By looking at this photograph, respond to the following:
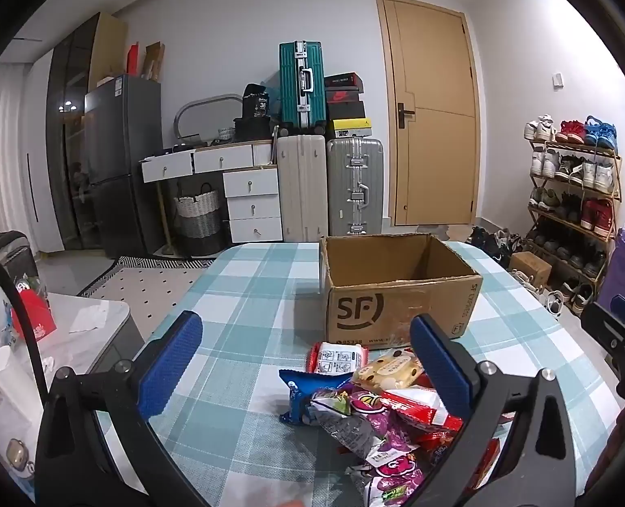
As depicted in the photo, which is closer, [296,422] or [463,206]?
[296,422]

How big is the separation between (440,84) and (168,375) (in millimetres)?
2603

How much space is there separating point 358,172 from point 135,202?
1.658 metres

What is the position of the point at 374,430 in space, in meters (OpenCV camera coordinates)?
(0.047, 0.134, 0.148)

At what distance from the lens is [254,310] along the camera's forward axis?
40.4cm

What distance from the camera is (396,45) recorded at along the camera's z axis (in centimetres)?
156.6

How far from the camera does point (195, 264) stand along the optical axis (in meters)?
1.568

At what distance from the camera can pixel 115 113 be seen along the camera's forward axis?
1200 millimetres

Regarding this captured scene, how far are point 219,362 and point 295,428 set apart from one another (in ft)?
0.457

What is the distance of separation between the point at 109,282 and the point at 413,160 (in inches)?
104.25

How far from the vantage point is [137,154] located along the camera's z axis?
1.462 meters

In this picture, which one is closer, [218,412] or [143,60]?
[218,412]

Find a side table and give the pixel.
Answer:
(69,336)

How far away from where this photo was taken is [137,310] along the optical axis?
3.545ft

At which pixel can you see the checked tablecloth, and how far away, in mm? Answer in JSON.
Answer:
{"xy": [239, 295], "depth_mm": 442}

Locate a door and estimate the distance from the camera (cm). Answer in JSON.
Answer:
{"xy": [430, 117], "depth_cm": 183.8}

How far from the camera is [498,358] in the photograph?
0.257 metres

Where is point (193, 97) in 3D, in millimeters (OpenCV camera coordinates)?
(-1075, -1406, 1744)

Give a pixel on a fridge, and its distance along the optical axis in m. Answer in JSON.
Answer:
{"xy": [117, 157], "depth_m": 1.341}

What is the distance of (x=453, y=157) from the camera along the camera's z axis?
6.470ft

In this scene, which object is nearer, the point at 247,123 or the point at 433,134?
the point at 247,123
